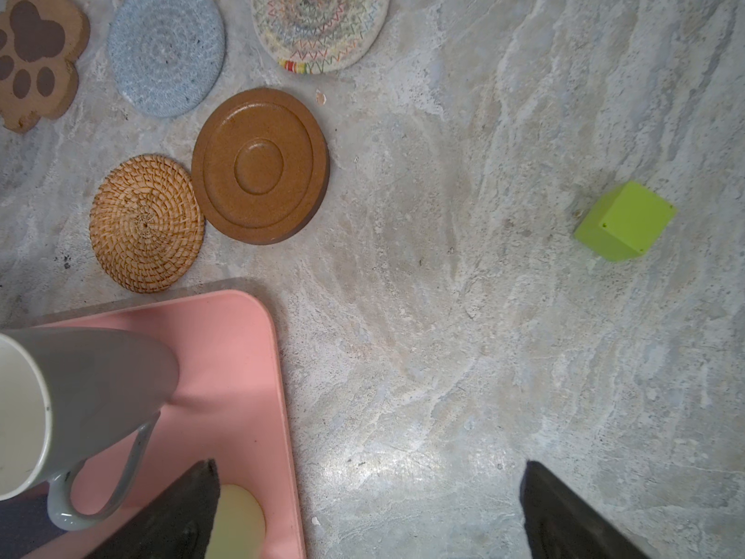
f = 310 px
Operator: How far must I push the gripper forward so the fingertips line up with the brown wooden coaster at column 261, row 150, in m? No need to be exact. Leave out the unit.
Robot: 0.20
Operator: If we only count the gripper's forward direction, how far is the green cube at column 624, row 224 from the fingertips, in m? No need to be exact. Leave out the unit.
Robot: 0.11
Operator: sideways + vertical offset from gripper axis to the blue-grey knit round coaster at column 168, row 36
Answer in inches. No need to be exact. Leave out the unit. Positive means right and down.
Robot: (-7, -6)
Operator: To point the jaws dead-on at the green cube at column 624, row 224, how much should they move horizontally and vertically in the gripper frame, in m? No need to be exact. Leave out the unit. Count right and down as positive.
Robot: (0.15, -0.04)
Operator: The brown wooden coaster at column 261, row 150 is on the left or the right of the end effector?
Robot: left
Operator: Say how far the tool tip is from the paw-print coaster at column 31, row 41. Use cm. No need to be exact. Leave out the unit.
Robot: 44
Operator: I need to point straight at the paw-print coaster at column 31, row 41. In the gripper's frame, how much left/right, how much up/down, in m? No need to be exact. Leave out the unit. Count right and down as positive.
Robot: (-0.30, -0.15)
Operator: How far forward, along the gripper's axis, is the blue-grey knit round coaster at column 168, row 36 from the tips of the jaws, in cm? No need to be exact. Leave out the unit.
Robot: 26
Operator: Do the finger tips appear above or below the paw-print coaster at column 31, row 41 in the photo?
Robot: below
